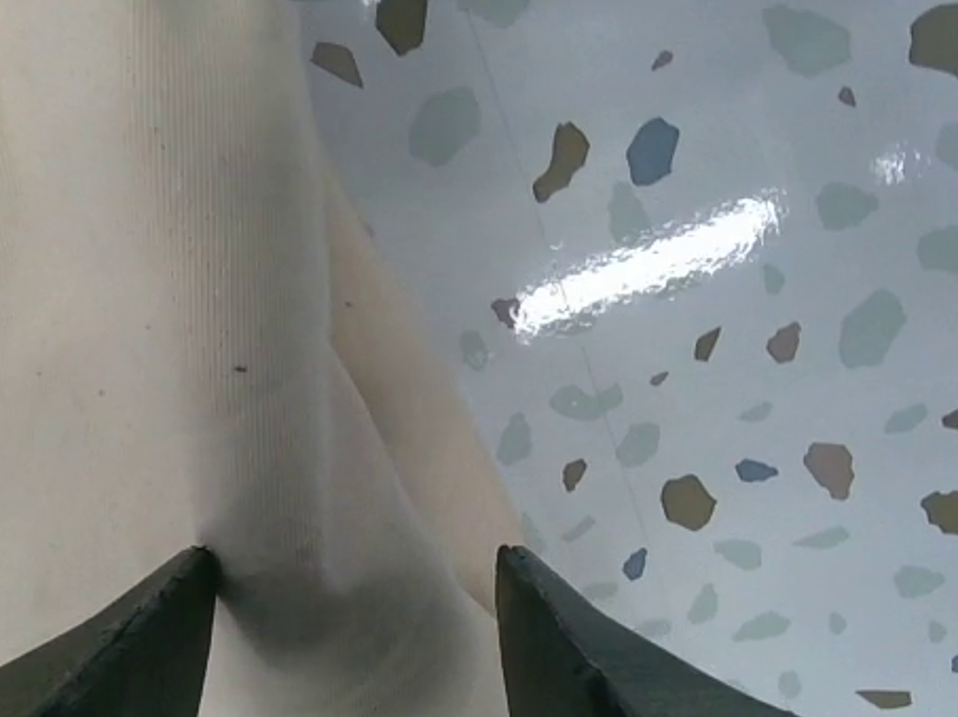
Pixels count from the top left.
* **fingertip-to-beige cloth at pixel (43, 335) distance:** 2.6 in
